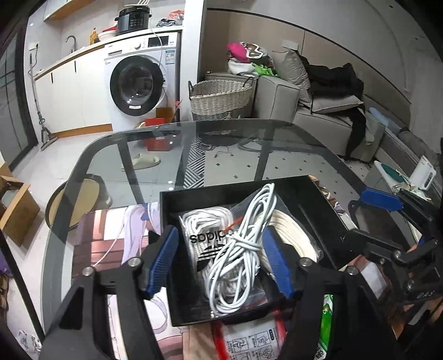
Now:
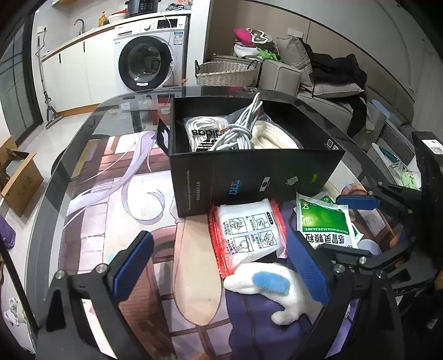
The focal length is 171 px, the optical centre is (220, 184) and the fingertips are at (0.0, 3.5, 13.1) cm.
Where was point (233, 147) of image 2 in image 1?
[238, 266]
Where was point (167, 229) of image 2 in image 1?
[173, 338]
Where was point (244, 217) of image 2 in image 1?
[247, 337]
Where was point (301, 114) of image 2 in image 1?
[316, 191]
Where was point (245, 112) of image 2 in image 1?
[253, 208]
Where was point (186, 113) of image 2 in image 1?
[181, 204]
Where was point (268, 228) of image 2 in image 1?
[268, 344]
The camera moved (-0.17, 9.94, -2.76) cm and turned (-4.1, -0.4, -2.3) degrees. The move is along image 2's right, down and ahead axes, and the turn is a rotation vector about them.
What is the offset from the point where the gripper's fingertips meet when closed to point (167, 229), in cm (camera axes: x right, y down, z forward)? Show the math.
Same point in image 1: (173, 338)
Lens distortion: too large to triangulate
Depth ~ 14.8 cm
Right of the camera ~ -5.0 cm
Down from the camera ~ 4.2 cm
Offset = (right, down, depth) - fingertips = (-5.0, 4.2, 14.8) - (0.0, 3.5, 13.1) = (-5.0, 0.7, 1.7) cm
Would the fingertips close on that exact spot? no
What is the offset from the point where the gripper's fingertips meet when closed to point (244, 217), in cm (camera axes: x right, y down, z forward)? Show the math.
Same point in image 1: (247, 337)
Lens distortion: too large to triangulate
Depth ~ 13.9 cm
Right of the camera = (x - centre x) * depth / focal length = (244 - 220) * 13.9 / 171 = 2.0 cm
Down from the camera = (y - centre y) * depth / focal length = (217 - 184) * 13.9 / 171 = 2.7 cm
Offset = (right, down, depth) - fingertips = (2.0, 2.7, 13.9) - (0.0, 3.5, 13.1) = (2.0, -0.8, 0.8) cm
Would the fingertips close on that exact spot? maybe
